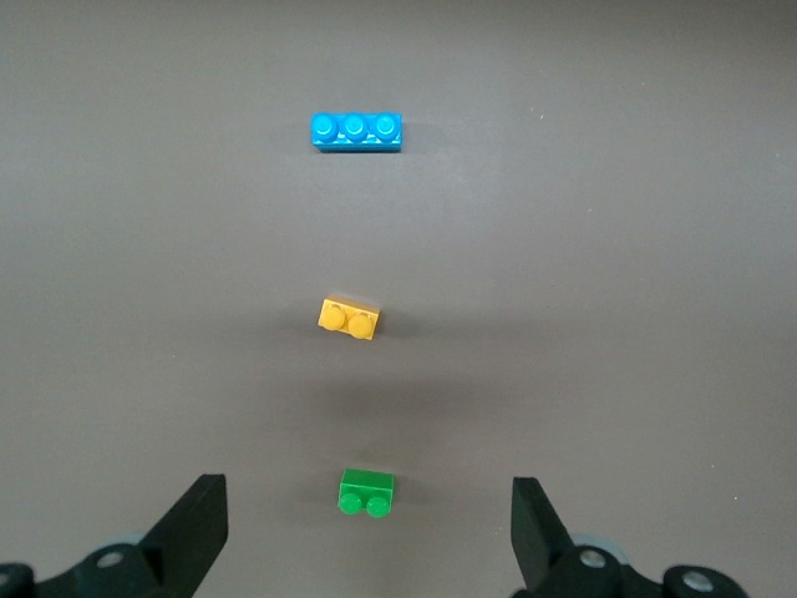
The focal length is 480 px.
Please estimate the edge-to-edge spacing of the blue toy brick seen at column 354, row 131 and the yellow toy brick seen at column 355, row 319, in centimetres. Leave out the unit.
15.9
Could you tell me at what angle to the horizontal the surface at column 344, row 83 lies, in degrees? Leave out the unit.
0
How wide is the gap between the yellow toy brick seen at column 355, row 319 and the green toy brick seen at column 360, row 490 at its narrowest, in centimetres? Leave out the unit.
17.6
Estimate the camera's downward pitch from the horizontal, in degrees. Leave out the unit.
82
